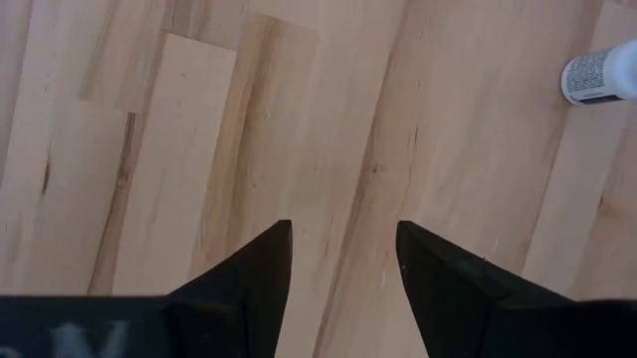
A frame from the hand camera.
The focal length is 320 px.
> Tell me if the spot at pixel <331, 211> is farther away than the spot at pixel <431, 257>.
yes
> What distance separates the spot at pixel <330, 162> from the camera?
8.2in
> For this image, determine the depth of the spot at pixel <560, 124>.
9.0in
